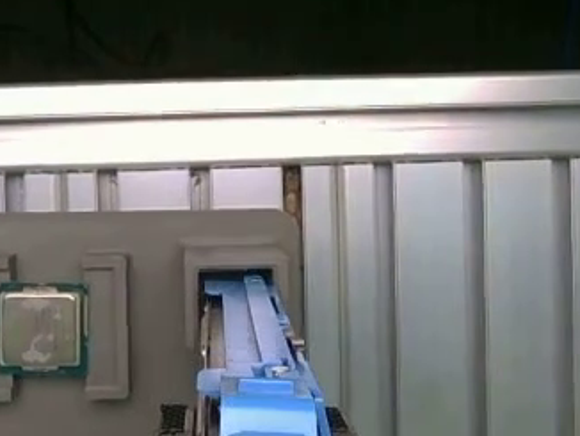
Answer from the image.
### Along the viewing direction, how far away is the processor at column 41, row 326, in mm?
276 mm.

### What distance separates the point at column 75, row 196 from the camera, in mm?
292 mm.

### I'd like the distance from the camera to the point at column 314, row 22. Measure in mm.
1130 mm.

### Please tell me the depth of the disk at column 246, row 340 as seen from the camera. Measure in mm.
184 mm.

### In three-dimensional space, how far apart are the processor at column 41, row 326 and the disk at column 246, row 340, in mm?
128 mm.

